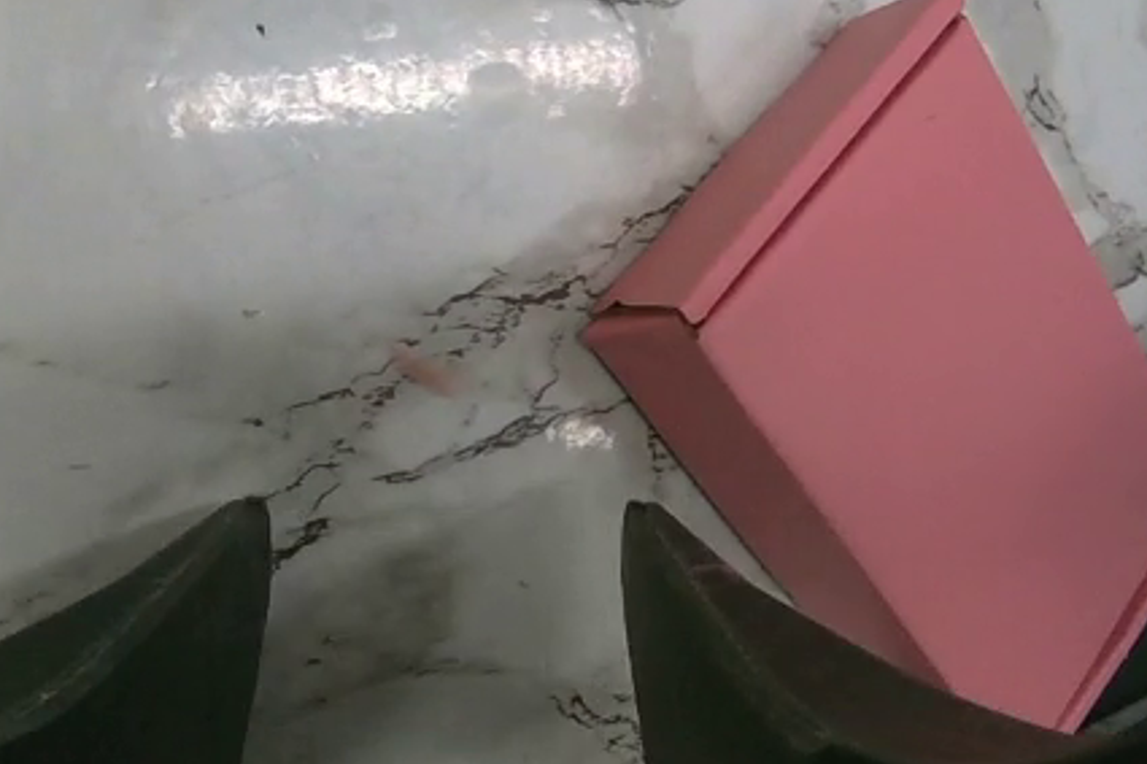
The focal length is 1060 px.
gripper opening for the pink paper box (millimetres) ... 86
